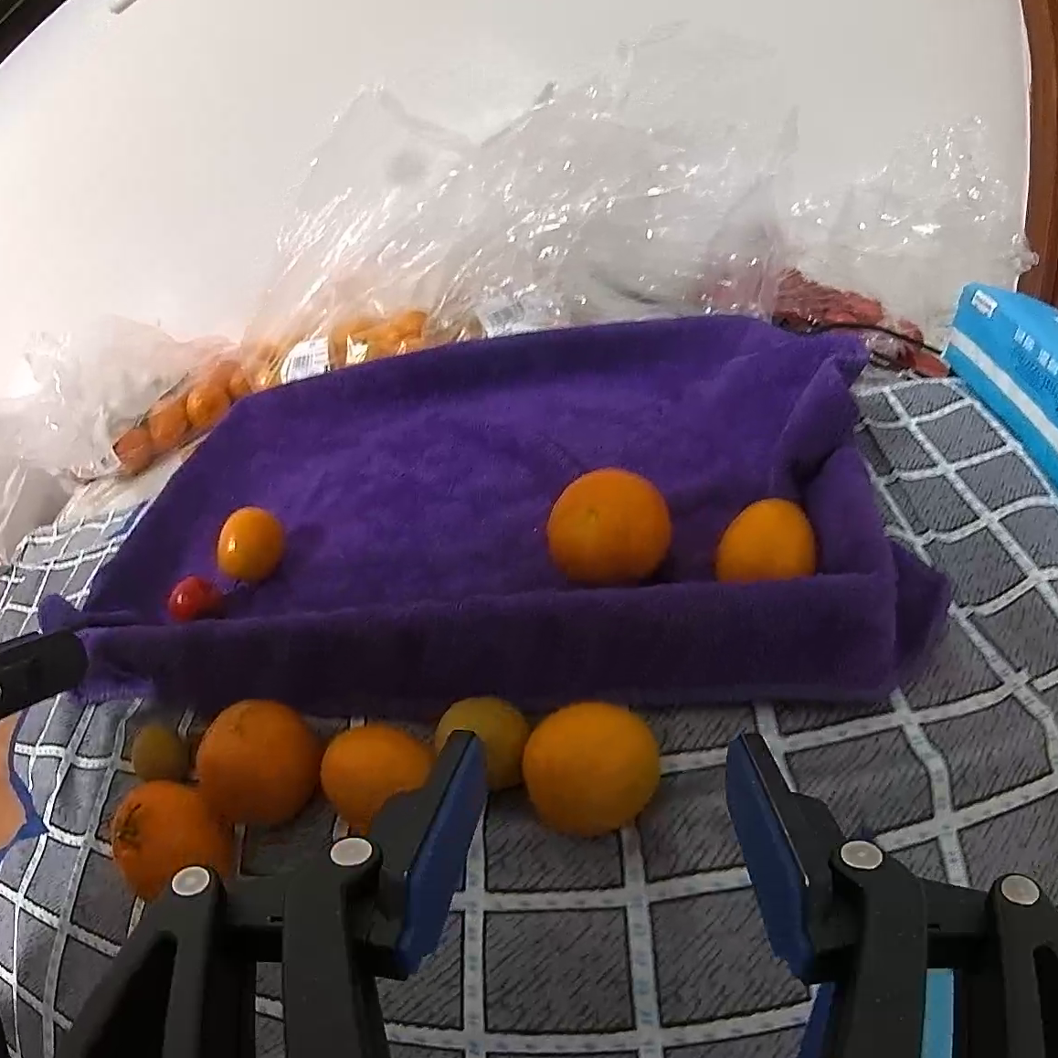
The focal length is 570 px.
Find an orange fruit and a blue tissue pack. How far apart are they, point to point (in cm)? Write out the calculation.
Orange fruit: pixel (607, 527), depth ~ 17.5 cm
Blue tissue pack: pixel (1013, 341), depth ~ 20.7 cm
Offset in the image plane ~ 23.3 cm
Depth offset = 20.7 - 17.5 = 3.2 cm
Total distance = sqrt(offset in the image plane**2 + depth offset**2) = sqrt(23.3**2 + 3.2**2) = 23.5 cm
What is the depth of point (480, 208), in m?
0.30
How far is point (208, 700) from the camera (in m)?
0.17
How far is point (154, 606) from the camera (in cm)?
21.0
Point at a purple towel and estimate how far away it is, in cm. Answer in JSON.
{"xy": [414, 477], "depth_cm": 25.6}
